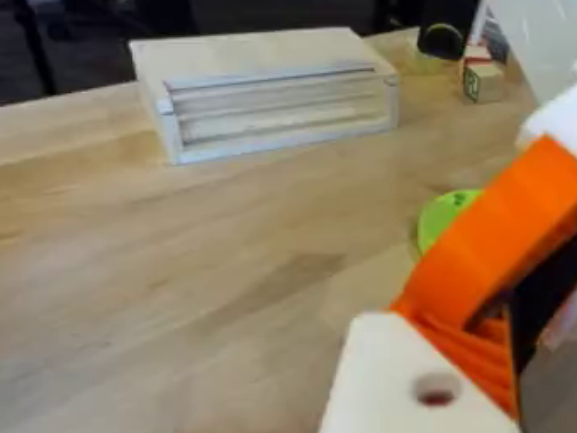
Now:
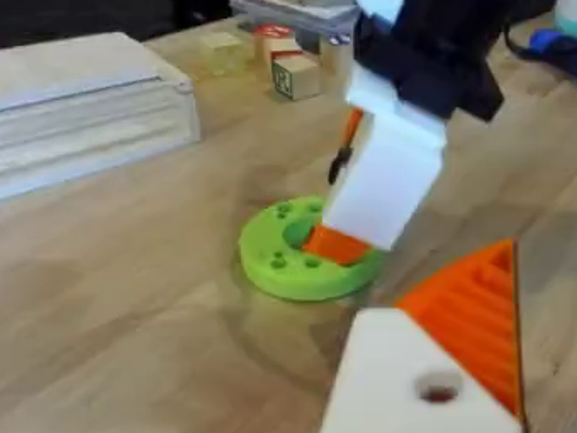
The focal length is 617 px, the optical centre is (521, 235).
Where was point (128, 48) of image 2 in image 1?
[351, 41]
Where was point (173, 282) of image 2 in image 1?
[361, 245]
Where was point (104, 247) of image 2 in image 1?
[310, 206]
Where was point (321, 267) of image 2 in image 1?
hidden
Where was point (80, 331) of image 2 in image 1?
[285, 272]
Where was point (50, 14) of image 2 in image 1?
[275, 9]
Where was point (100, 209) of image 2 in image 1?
[311, 174]
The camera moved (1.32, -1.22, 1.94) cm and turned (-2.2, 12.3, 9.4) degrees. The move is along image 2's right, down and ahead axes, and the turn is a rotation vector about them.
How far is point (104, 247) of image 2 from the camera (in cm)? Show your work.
Same point in image 1: (310, 206)
Lens distortion: small
Corrected for the turn = (310, 206) rotated by (2.2, -12.3, -9.4) degrees = (143, 228)
Disparity in x = 143 - 104 = 39 px
Pixels from centre = 143 - 521 = -378 px
Depth = (focal length * move right - pixels from centre * move ahead) / disparity = (617 * 1.32 - (-378) * 1.94) / 39 = (814.44 - (-733.32)) / 39 = 1547.76 / 39 = 39.7 cm
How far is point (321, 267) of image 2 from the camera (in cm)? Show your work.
Same point in image 1: hidden, so can't triangulate
Depth by eye ~ 37.8 cm
